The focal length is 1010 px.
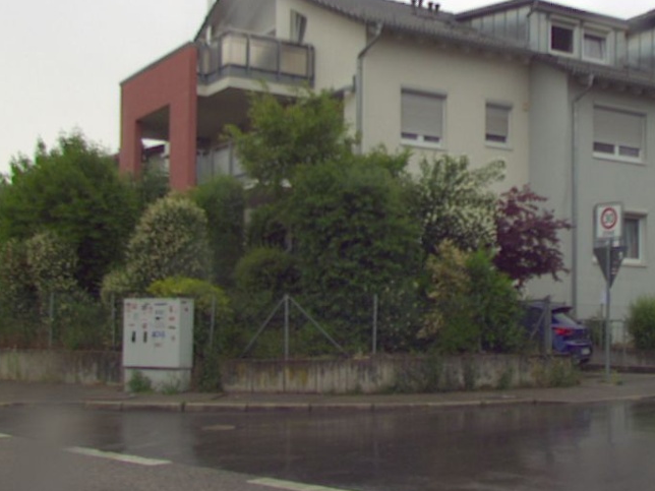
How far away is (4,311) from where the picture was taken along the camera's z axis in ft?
63.9

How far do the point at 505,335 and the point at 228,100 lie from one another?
13.0 metres

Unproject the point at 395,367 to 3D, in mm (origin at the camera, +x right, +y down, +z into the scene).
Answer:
(1104, 1917, 16310)

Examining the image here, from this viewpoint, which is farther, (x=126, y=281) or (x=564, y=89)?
(x=564, y=89)

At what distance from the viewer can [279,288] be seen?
59.6ft

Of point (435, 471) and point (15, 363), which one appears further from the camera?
point (15, 363)

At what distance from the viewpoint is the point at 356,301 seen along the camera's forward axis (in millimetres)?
16930

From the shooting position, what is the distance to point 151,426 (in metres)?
16.1

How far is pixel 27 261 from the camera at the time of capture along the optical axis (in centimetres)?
1909

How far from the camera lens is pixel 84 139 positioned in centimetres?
1966

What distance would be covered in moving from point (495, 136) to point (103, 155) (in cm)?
1196

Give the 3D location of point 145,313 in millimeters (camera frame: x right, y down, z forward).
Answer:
(-2900, 1067, 16347)

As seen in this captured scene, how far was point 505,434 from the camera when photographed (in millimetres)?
17096

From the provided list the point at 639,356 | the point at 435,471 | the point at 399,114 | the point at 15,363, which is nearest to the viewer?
the point at 435,471

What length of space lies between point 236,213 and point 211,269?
2032mm

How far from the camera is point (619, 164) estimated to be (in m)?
27.5

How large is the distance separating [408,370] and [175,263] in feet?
14.5

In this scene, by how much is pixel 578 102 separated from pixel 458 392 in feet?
41.6

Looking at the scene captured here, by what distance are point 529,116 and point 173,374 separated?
1520 cm

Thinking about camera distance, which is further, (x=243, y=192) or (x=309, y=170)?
(x=243, y=192)

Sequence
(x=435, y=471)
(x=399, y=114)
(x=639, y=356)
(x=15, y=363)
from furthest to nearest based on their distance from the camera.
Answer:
1. (x=399, y=114)
2. (x=639, y=356)
3. (x=15, y=363)
4. (x=435, y=471)

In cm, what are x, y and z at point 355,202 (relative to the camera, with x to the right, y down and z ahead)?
(49, -69, 1693)

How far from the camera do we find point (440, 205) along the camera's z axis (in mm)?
19264
